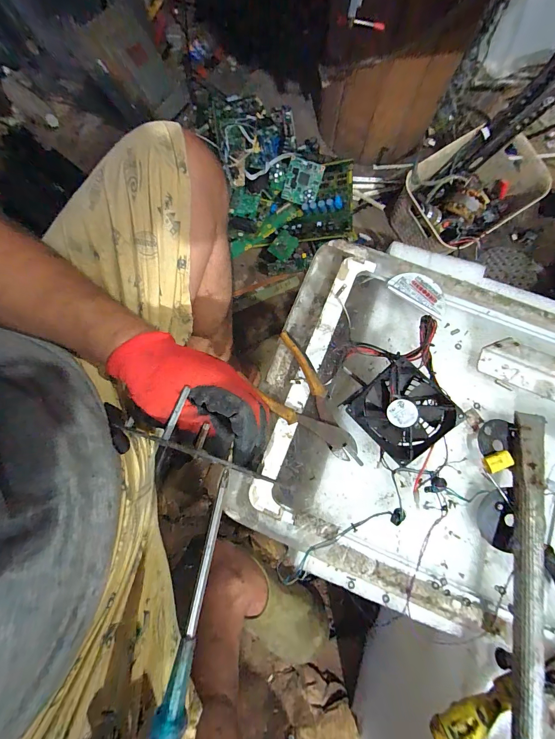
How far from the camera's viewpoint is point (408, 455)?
0.359 metres

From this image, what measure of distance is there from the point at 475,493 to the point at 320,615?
0.410 metres

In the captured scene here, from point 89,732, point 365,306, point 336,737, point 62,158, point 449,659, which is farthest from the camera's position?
point 62,158

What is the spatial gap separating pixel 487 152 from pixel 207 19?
97.1 cm

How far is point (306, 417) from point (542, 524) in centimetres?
27.7

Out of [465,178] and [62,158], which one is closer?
[465,178]

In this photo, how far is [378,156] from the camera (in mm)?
772

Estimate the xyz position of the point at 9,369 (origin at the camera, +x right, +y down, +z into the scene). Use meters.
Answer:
(-0.202, -0.002, 0.237)

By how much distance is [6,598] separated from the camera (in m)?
0.201

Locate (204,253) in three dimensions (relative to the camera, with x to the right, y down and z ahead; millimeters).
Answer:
(-89, -144, 373)

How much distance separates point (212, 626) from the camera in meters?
0.462

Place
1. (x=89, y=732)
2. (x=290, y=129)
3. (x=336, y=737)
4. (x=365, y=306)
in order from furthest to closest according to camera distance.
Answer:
(x=290, y=129) → (x=336, y=737) → (x=365, y=306) → (x=89, y=732)

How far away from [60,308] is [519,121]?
3.022ft

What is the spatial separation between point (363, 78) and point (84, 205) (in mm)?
660

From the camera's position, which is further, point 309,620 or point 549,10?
point 549,10

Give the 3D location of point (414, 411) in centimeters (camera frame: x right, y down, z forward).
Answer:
(15.3, 4.4, 34.5)

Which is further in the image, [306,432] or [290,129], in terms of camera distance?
[290,129]

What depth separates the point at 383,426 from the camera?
377 millimetres

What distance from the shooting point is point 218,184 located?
355 millimetres

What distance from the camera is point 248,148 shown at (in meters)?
0.725

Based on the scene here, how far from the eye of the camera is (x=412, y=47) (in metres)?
0.546

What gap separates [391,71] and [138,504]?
0.872m

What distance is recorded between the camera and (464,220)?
64.1 centimetres
